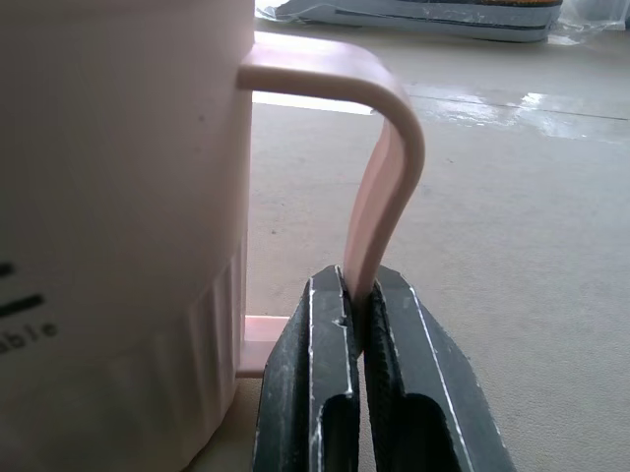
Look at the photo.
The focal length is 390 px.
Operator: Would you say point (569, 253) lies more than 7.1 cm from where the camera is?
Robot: yes
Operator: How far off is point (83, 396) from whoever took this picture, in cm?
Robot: 6 cm
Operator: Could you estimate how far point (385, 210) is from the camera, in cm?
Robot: 7 cm
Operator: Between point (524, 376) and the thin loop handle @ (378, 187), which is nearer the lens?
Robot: the thin loop handle @ (378, 187)
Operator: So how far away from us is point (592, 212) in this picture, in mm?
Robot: 171 mm
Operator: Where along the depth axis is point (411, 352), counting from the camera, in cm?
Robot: 7 cm
